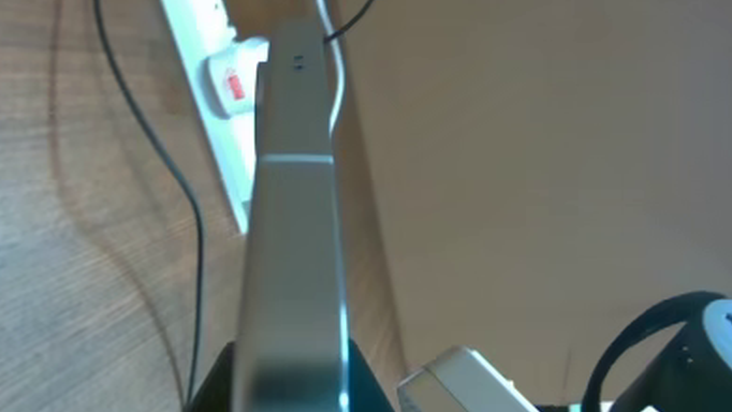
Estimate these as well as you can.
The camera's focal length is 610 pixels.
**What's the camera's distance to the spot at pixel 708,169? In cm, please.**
The camera is 83 centimeters from the spot at pixel 708,169.

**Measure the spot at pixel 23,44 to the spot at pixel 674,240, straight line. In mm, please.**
approx 815 millimeters

